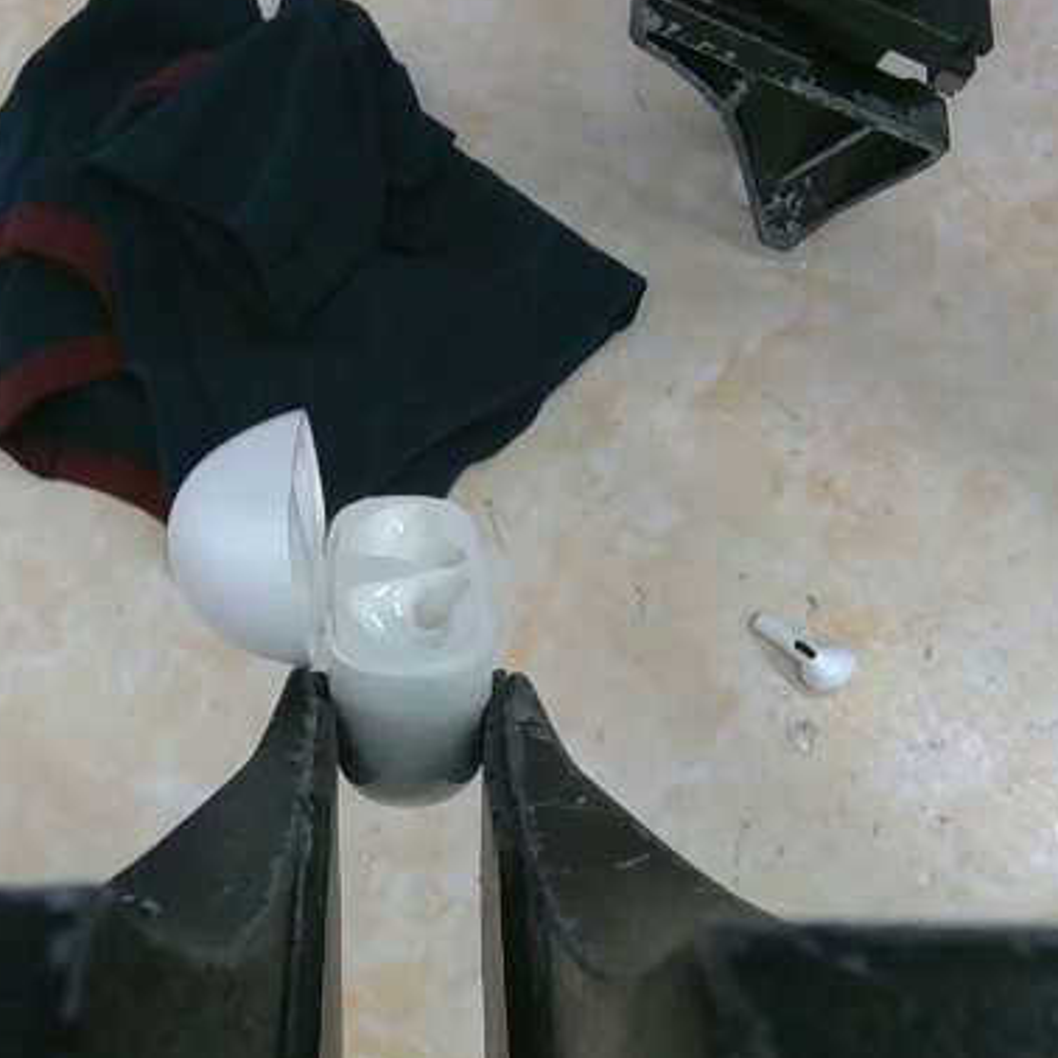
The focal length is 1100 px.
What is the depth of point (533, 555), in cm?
37.0
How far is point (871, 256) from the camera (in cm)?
39.1
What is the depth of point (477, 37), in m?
0.456
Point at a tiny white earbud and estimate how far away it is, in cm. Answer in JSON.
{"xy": [824, 664], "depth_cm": 33.1}
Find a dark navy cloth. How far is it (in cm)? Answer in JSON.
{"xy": [239, 236], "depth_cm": 34.0}
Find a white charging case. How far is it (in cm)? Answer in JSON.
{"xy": [376, 600], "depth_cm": 12.7}
